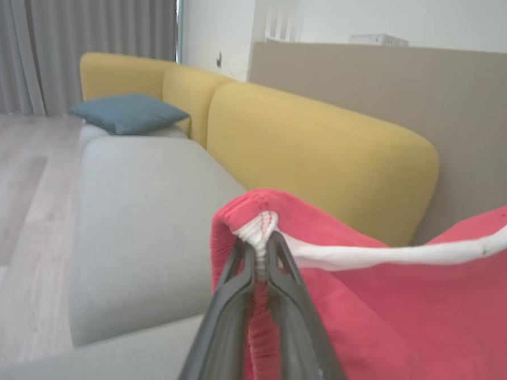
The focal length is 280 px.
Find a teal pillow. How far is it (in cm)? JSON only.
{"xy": [131, 113], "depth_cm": 145.0}
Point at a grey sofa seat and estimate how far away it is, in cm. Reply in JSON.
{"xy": [157, 187], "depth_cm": 89.1}
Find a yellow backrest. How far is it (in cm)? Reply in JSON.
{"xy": [297, 146], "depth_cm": 83.4}
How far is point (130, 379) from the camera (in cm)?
36.1
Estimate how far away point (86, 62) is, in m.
2.196
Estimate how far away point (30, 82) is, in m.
2.649
